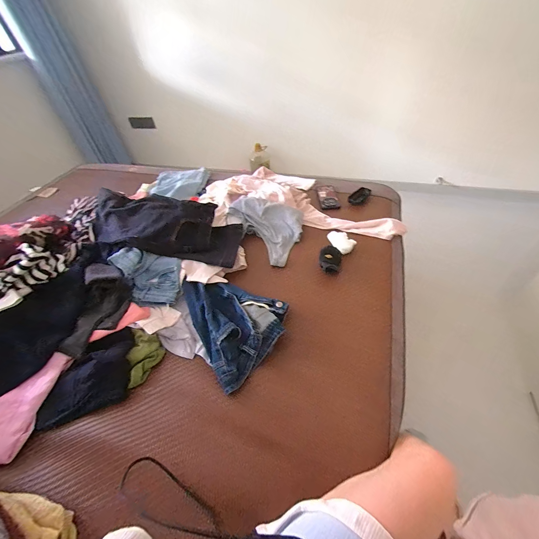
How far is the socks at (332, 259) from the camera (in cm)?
78.3
